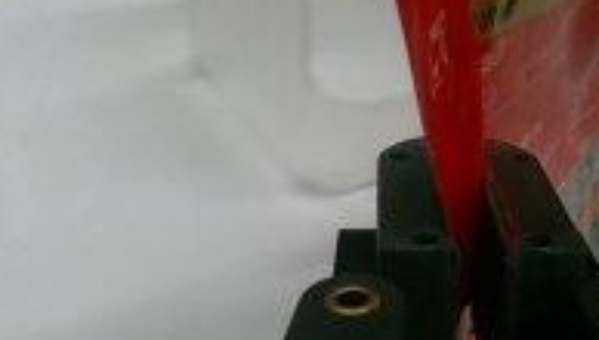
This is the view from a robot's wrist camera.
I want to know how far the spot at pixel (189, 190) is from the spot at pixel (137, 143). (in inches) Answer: 1.4
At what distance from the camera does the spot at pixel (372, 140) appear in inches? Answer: 10.3
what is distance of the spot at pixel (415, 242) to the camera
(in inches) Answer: 3.1
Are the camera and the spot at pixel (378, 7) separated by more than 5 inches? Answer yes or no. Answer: Yes.
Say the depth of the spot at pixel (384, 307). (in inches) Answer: 2.7
